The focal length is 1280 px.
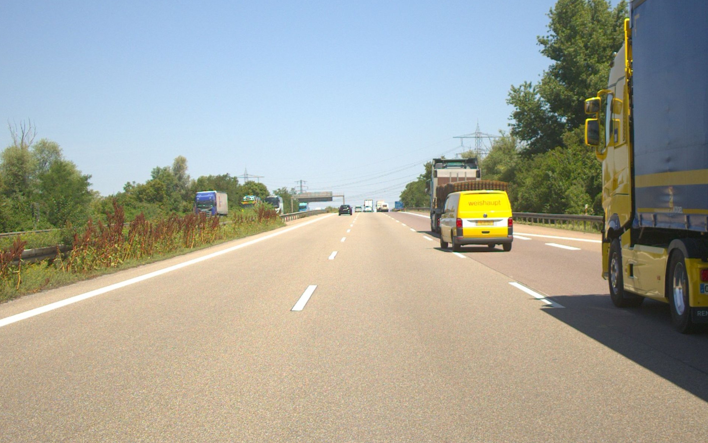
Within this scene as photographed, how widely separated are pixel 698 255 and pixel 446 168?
173 feet

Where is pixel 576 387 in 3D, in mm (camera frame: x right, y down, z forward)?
(1813, 1338, 10389)

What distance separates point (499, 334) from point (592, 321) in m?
1.88

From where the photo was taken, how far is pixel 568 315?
54.8ft

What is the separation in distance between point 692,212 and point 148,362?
20.1 ft

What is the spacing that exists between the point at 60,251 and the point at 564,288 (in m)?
12.2

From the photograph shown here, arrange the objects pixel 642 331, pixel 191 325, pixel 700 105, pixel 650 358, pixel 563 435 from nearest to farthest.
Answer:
pixel 563 435, pixel 650 358, pixel 700 105, pixel 642 331, pixel 191 325

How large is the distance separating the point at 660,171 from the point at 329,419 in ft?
27.0

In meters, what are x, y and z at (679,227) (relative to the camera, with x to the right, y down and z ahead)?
(3.81, 0.07, 14.94)

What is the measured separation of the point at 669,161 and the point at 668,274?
1.39 metres

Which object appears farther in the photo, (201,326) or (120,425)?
(201,326)

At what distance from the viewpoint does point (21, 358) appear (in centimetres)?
1291

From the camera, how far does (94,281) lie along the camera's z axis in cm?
2579

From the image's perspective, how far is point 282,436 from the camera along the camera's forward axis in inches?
329

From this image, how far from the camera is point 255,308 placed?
18.7 m

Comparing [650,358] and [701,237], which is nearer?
[650,358]

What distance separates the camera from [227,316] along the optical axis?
1728 cm

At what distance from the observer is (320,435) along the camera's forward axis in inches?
329

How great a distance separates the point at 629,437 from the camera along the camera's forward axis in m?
8.20

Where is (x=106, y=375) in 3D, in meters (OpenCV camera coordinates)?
(-2.22, 1.37, 11.44)

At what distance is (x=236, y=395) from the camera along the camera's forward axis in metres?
10.1

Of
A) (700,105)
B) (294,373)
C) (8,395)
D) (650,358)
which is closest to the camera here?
(8,395)

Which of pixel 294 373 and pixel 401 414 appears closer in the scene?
pixel 401 414
